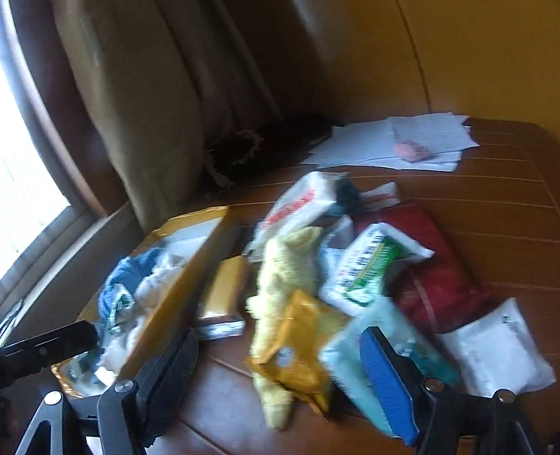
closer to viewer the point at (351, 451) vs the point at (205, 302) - The point at (351, 451).
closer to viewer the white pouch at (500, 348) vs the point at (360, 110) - The white pouch at (500, 348).
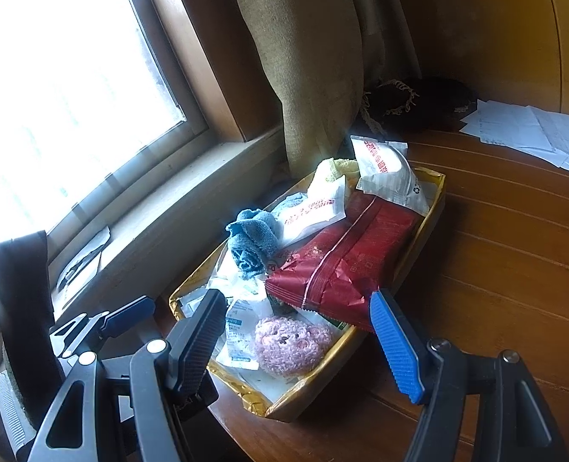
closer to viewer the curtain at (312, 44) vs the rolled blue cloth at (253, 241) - The rolled blue cloth.
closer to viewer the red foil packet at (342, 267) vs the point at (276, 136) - The red foil packet at (342, 267).
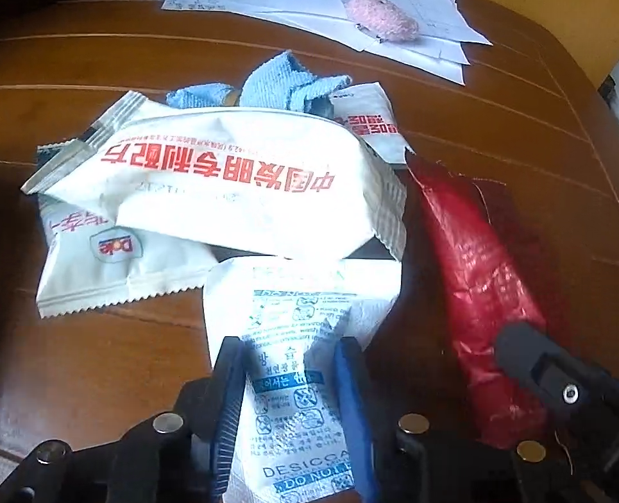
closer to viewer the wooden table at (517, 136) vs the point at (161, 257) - The point at (161, 257).
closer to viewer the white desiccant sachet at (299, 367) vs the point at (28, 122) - The white desiccant sachet at (299, 367).
